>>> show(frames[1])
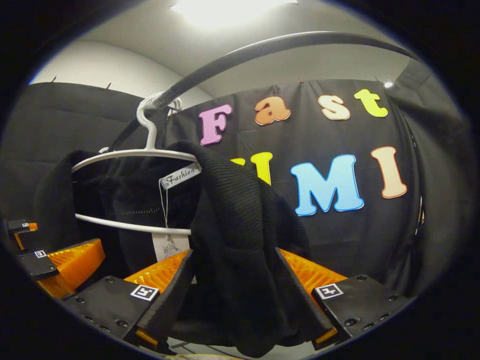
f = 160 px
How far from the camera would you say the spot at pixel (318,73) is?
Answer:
Approximately 71.1 in
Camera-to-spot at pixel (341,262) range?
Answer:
Approximately 22.0 in
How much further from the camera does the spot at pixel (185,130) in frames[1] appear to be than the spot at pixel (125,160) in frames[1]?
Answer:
Approximately 37.3 in
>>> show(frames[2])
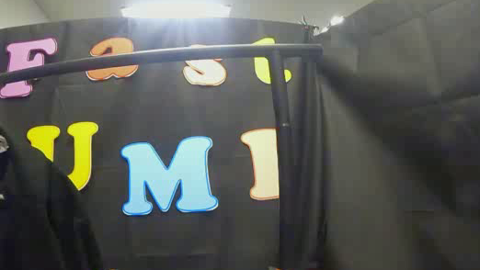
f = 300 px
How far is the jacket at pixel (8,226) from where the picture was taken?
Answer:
Approximately 11.7 in
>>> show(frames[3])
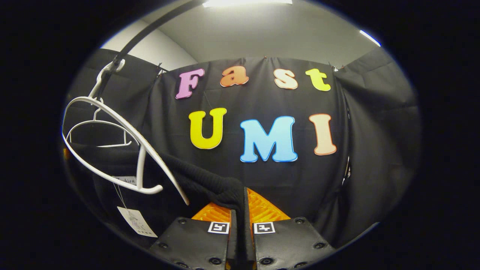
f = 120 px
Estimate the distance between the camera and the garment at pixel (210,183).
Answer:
Approximately 4.6 in
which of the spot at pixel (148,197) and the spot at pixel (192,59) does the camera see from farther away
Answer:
The spot at pixel (192,59)
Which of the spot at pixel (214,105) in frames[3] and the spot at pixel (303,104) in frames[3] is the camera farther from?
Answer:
The spot at pixel (214,105) in frames[3]
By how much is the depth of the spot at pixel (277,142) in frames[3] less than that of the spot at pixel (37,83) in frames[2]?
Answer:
12.5 in
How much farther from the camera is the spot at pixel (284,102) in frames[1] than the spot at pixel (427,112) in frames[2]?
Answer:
5.6 in
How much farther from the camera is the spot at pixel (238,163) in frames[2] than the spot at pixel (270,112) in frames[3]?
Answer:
13.4 in
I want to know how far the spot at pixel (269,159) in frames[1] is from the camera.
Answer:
Approximately 32.9 in
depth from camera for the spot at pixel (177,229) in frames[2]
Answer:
Approximately 36.8 in
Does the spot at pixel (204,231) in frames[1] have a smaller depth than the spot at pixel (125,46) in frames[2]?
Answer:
Yes
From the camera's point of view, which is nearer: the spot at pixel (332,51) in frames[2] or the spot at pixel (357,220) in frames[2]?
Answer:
The spot at pixel (357,220) in frames[2]
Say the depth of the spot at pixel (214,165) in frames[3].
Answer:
Approximately 28.0 in
